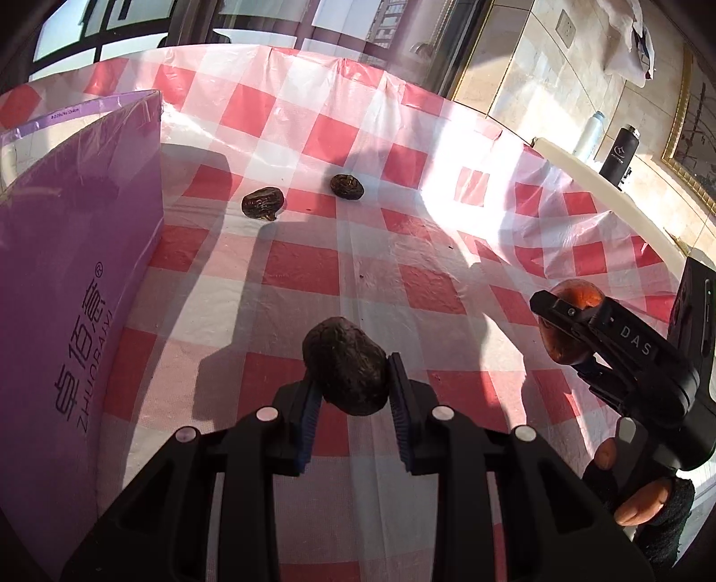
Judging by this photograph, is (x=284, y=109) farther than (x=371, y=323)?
Yes

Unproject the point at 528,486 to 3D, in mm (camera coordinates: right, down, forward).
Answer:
(40, 45, 43)

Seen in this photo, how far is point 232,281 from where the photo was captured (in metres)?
0.177

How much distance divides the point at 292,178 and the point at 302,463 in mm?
312

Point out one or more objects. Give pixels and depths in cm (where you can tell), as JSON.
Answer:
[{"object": "black bottle", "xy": [619, 154]}, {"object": "white bottle", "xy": [588, 136]}, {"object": "red-and-white checked tablecloth", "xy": [402, 250], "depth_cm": 26.9}, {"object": "tall purple box", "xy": [80, 278]}]

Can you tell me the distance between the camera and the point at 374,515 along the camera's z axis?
0.099 meters

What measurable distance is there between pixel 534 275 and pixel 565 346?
238 millimetres

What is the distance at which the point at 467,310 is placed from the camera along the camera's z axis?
0.234m

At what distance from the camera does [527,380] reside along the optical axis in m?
0.191

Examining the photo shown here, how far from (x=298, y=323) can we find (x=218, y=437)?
0.106 metres

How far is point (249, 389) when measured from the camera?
0.129 meters

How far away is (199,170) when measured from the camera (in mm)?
254

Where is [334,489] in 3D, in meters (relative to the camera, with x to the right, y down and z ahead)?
(-0.010, 0.091, 0.105)

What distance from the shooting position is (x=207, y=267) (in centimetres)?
17.8

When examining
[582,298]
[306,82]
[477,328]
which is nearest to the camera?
[582,298]

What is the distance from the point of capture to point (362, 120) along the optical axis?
28.7cm

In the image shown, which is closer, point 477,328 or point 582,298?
point 582,298

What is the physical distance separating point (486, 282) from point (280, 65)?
340mm
